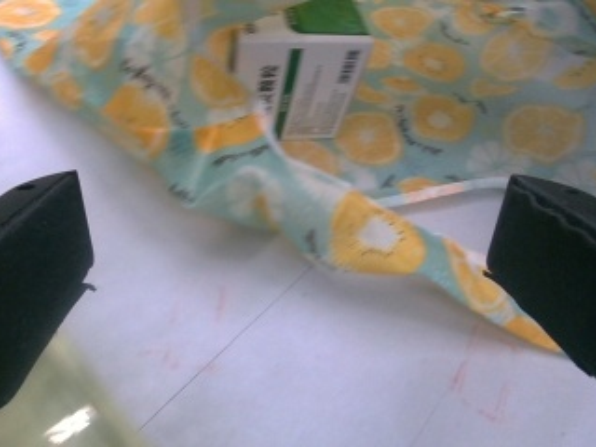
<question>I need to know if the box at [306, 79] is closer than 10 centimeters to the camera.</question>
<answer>no</answer>
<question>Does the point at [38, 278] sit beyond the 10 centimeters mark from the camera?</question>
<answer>no</answer>
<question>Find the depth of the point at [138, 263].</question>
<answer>Looks like 20.8 centimeters.</answer>
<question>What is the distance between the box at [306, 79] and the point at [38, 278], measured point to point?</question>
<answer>Close to 19.9 centimeters.</answer>
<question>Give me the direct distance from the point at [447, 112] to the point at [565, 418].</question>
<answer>The distance is about 20.7 centimeters.</answer>
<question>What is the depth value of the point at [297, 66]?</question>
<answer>Somewhere near 22.5 centimeters.</answer>
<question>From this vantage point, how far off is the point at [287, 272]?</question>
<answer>It's about 22.4 centimeters away.</answer>
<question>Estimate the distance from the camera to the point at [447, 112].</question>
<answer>I'd estimate 31.3 centimeters.</answer>
